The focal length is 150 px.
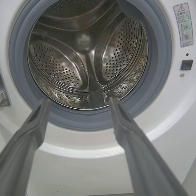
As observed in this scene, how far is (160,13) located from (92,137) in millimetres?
329

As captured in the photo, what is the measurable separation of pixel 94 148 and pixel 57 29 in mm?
488

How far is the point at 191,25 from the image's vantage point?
0.302m

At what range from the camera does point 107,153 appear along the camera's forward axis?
440 mm

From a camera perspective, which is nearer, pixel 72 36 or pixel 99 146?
pixel 99 146

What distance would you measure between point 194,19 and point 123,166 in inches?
16.14

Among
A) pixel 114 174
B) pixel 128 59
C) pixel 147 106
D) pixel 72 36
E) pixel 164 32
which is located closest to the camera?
pixel 164 32

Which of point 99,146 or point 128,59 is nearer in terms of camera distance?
point 99,146

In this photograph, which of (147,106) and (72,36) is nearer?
(147,106)

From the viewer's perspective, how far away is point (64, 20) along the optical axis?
0.597m

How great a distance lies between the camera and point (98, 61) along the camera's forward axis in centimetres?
71.5

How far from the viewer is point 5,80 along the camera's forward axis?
0.319m

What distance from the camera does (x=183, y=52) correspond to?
33.0 cm

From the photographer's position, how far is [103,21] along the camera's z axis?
2.064ft

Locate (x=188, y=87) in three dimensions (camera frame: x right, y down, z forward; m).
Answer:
(0.209, -0.024, 0.370)

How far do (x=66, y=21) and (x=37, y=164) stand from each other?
53.6 centimetres

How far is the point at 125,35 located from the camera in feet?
2.245

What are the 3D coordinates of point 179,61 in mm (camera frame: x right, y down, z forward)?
(175, -78, 339)

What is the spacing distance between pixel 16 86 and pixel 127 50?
54.2 centimetres

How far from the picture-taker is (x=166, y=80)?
36.2 cm

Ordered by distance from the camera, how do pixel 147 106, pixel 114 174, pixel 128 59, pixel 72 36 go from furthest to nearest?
pixel 128 59 → pixel 72 36 → pixel 114 174 → pixel 147 106

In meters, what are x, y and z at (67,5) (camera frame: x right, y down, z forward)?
(-0.122, -0.366, 0.576)

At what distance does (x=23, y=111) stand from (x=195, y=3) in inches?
16.81
